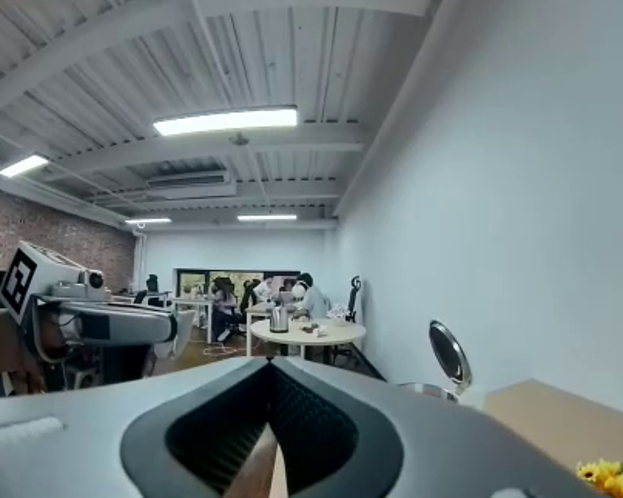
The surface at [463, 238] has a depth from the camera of 1.24 m.
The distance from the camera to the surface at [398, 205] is 2.05 m.
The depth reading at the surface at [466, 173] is 1.15 m.
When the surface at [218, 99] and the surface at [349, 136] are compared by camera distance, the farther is the surface at [349, 136].
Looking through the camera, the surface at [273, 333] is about 1.63 m away.
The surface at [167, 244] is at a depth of 4.09 m.
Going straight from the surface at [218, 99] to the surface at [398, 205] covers 1.96 m.
